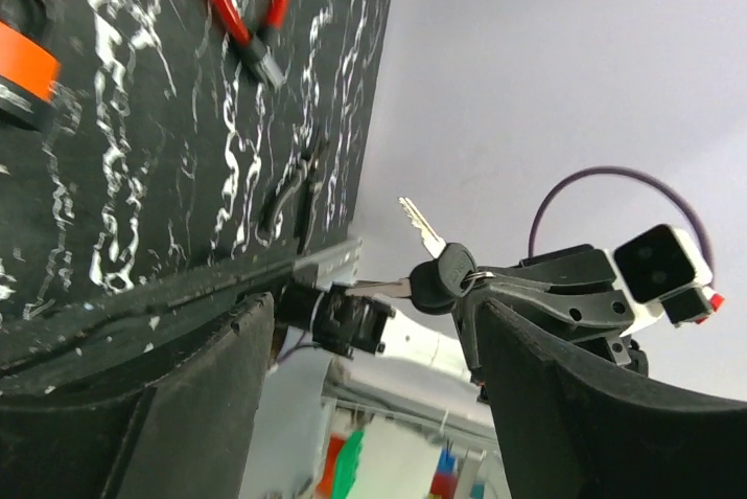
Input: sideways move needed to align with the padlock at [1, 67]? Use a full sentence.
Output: The side-to-side move that centers the gripper on the padlock at [1, 67] is 18.3 cm left.
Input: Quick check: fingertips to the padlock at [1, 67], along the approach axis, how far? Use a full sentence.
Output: Measured along the approach axis, the fingertips are short of the padlock at [1, 67] by 12.8 cm.
